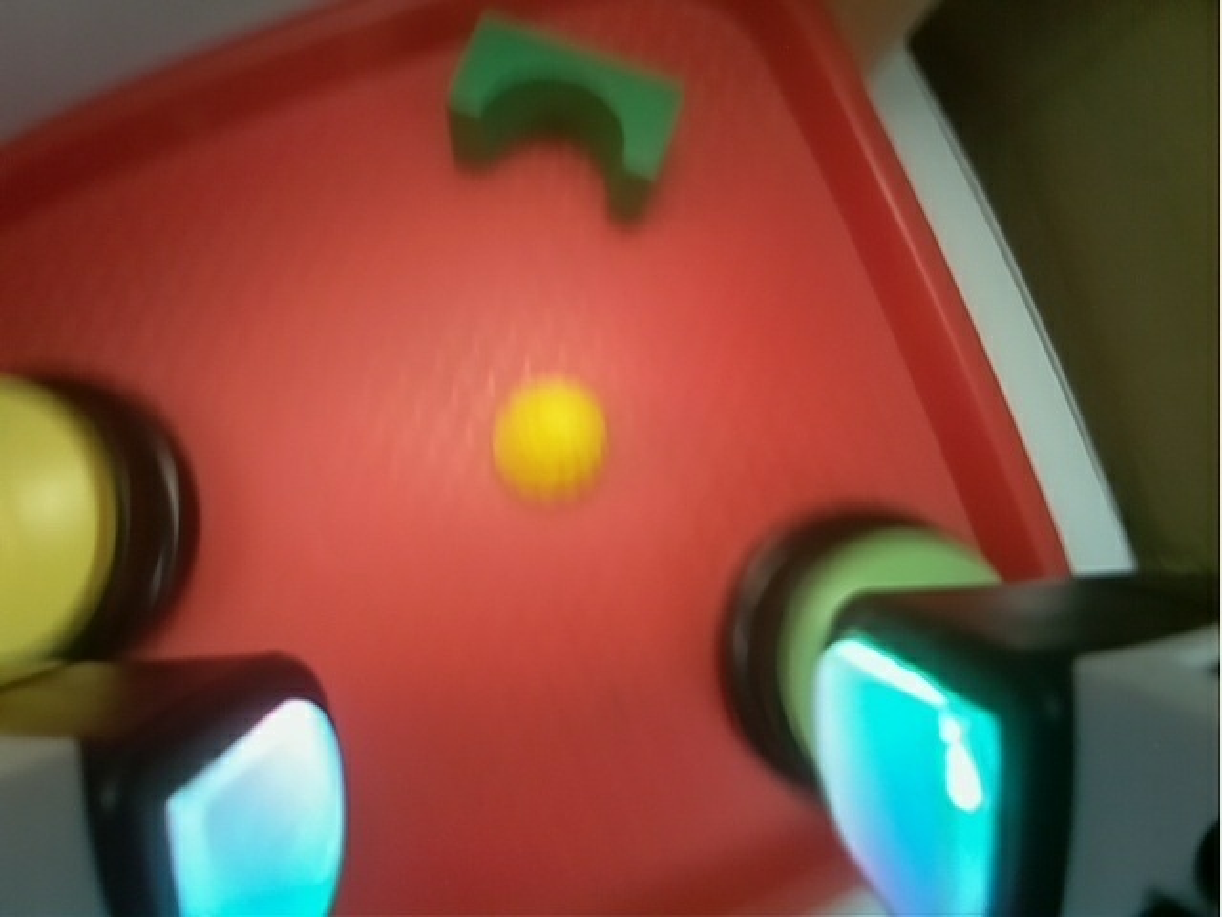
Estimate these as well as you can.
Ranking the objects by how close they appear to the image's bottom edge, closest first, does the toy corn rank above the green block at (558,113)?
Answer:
yes
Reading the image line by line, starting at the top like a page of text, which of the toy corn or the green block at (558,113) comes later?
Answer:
the toy corn
